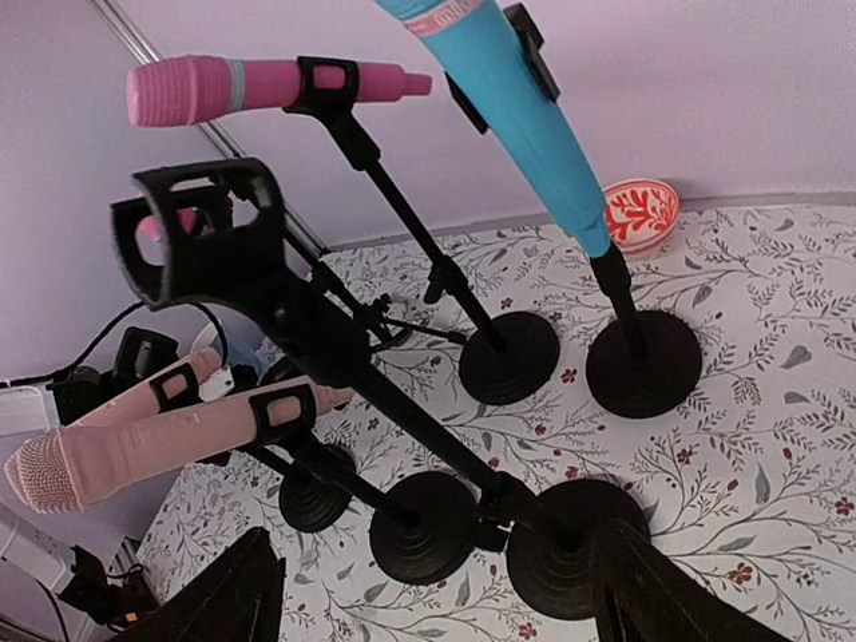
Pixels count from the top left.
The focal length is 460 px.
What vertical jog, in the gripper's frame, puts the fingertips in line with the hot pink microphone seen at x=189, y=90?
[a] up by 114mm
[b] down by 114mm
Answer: [a]
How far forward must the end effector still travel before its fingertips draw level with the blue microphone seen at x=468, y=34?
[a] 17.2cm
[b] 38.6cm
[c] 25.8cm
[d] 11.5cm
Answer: [d]
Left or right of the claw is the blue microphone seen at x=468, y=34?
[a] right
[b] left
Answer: [a]
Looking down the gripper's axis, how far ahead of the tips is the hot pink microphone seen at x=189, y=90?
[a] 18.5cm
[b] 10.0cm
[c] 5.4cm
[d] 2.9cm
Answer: [a]
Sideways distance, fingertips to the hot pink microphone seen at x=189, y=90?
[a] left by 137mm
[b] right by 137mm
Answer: [a]
